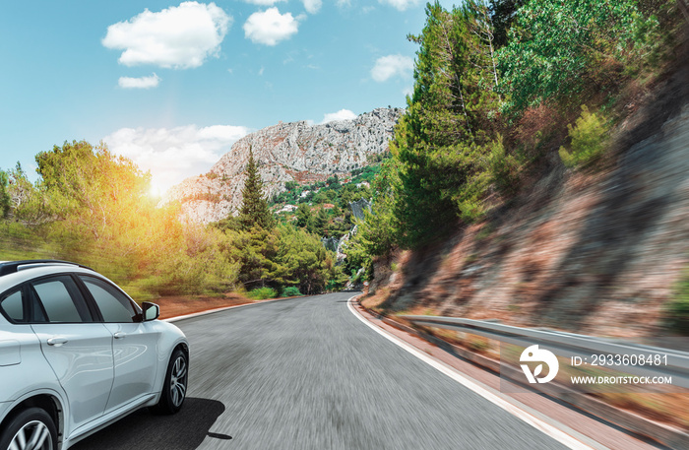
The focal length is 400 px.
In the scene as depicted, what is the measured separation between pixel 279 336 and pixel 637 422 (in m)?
8.02

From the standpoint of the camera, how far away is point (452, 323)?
749 centimetres

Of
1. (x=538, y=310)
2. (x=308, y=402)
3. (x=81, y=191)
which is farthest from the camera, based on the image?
(x=81, y=191)

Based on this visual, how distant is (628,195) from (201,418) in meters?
10.2

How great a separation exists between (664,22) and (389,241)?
2401cm

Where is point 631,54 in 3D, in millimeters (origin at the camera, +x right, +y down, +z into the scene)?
(8568, -5085, 11867)

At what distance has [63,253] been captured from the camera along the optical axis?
1573cm

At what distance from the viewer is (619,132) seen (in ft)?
38.3

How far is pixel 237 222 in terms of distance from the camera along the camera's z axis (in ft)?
190

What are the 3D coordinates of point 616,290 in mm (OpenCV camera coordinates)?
(5032, 1219, 7348)

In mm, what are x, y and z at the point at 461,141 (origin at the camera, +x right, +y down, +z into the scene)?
(5535, -3970, 18859)

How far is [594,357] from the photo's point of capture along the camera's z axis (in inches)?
150

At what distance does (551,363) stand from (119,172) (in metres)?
22.3

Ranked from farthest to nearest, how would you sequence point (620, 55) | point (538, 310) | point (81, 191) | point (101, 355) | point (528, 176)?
point (81, 191) > point (528, 176) > point (620, 55) > point (538, 310) > point (101, 355)

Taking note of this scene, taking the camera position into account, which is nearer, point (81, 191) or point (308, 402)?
point (308, 402)

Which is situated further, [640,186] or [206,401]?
[640,186]

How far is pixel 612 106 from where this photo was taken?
40.9ft

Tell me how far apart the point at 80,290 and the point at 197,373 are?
128 inches

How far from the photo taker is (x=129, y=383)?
3420 mm

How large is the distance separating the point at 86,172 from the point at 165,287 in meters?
7.45

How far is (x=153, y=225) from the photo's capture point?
20.8 m

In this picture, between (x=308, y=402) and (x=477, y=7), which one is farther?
(x=477, y=7)

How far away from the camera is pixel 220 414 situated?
4070 millimetres
